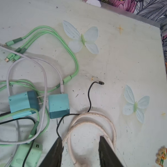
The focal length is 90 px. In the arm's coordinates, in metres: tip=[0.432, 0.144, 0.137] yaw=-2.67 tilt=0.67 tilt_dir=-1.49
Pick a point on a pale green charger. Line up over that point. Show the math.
Pale green charger: at (29, 157)
Going straight down, the gripper lands at: (63, 120)
Gap right in the picture ≈ -0.061 m
Gap up in the picture ≈ -0.050 m
Picture right, in the arm's axes = (cos(yaw), sin(yaw)) = (cos(-2.67), sin(-2.67)) = (-0.891, -0.454)
Picture up, in the arm's axes = (-sin(yaw), cos(yaw)) = (0.454, -0.891)
Move = gap right × picture right + gap up × picture up = -0.061 × (-0.891, -0.454) + (-0.050) × (0.454, -0.891) = (0.032, 0.072) m
Goal = tip + move = (0.432, 0.144) + (0.032, 0.072) = (0.464, 0.216) m
Distance to move = √(0.032² + 0.072²) = 0.079 m
Lined up before moving (within 0.02 m)? 0.079 ≥ 0.02, so no
